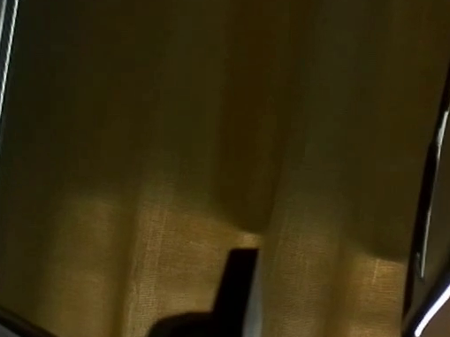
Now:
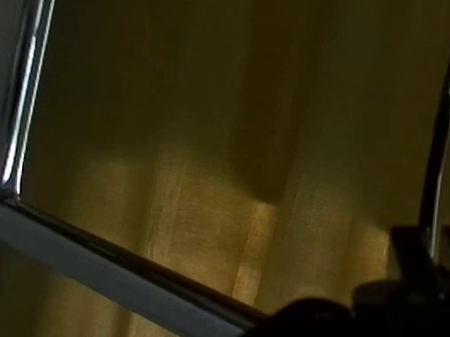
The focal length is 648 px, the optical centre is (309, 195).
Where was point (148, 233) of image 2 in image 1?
[133, 272]
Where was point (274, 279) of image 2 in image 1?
[264, 313]
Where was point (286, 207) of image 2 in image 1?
[272, 239]
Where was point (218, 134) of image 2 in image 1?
[200, 167]
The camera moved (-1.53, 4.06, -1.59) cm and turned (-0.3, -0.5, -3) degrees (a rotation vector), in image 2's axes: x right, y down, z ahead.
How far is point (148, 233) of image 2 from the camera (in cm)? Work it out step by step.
In image 1: (133, 272)
Lens distortion: small
Without the rotation = (133, 272) rotated by (0.3, 0.5, 3) degrees = (135, 259)
Shift in y = 259 - 233 = 26 px
Pixels from centre = 259 - 195 = 64 px
Depth = (focal length * move down - pixels from centre * move ahead) / shift = (648 * 4.06 - 64 * (-1.59)) / 26 = (2630.88 - (-101.76)) / 26 = 2732.64 / 26 = 105.1 cm
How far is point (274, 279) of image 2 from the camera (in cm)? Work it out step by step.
In image 1: (264, 313)
Lens distortion: small
Without the rotation = (264, 313) rotated by (0.3, 0.5, 3) degrees = (264, 307)
Shift in y = 307 - 279 = 28 px
Pixels from centre = 307 - 195 = 112 px
Depth = (focal length * move down - pixels from centre * move ahead) / shift = (648 * 4.06 - 112 * (-1.59)) / 28 = (2630.88 - (-178.08)) / 28 = 2808.96 / 28 = 100.3 cm
